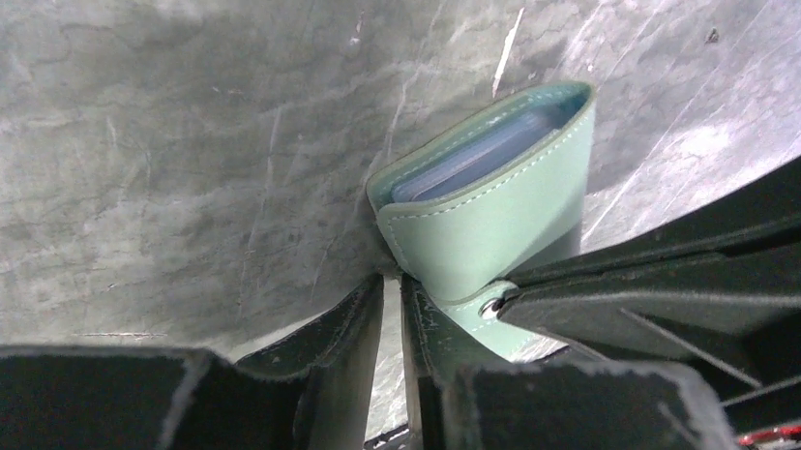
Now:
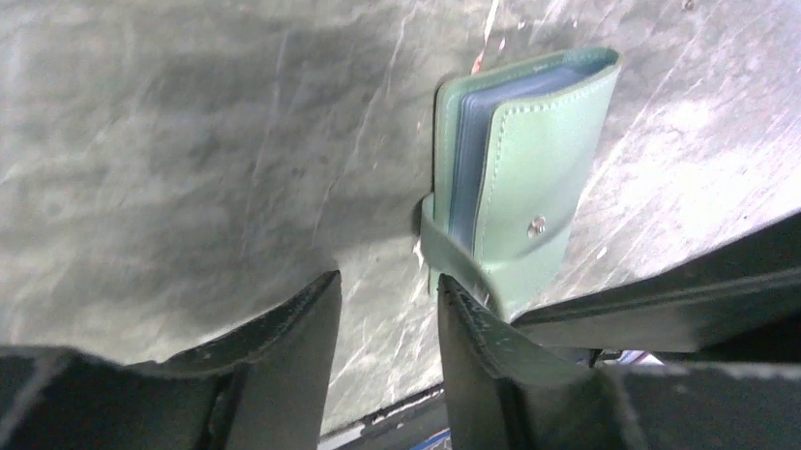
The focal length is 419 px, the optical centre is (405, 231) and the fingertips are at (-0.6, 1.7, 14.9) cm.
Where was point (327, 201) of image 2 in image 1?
[325, 260]
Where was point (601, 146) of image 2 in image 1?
[612, 179]
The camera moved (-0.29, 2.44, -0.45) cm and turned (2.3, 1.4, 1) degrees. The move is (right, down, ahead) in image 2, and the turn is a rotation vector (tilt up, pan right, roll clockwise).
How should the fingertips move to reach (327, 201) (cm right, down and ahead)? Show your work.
Same point in image 1: (325, 260)
Lens distortion: small
Without the rotation = (325, 260) rotated by (-2.3, -1.4, -1) degrees = (315, 279)
Shift in y = 279 − 201 = 78 px
Pixels from centre = 279 − 231 = 48 px
Depth = (focal length × move down − pixels from centre × move ahead) / shift = (419 × 2.44 − 48 × (-0.45)) / 78 = (1022.36 − (-21.6)) / 78 = 1043.96 / 78 = 13.4 cm
Right of the camera = (x − centre x) × depth / focal length = (327 − 405) × 13.4 / 419 = -2.5 cm
Down from the camera = (y − centre y) × depth / focal length = (201 − 231) × 13.4 / 419 = -1.0 cm
From the fingertips = (right, down, depth) − fingertips = (-2.5, -1.0, 13.4) − (-0.6, 1.7, 14.9) = (-1.9, -2.7, -1.5) cm
Between the fingers? no
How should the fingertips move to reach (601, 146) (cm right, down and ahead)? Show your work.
Same point in image 1: (612, 179)
Lens distortion: small
Without the rotation = (612, 179) rotated by (-2.3, -1.4, -1) degrees = (598, 193)
Shift in y = 193 − 146 = 47 px
Pixels from centre = 193 − 231 = -38 px
Depth = (focal length × move down − pixels from centre × move ahead) / shift = (419 × 2.44 − (-38) × (-0.45)) / 47 = (1022.36 − 17.1) / 47 = 1005.26 / 47 = 21.4 cm
Right of the camera = (x − centre x) × depth / focal length = (601 − 405) × 21.4 / 419 = 10.0 cm
Down from the camera = (y − centre y) × depth / focal length = (146 − 231) × 21.4 / 419 = -4.3 cm
From the fingertips = (right, down, depth) − fingertips = (10.0, -4.3, 21.4) − (-0.6, 1.7, 14.9) = (10.6, -6.0, 6.5) cm
Between the fingers? no
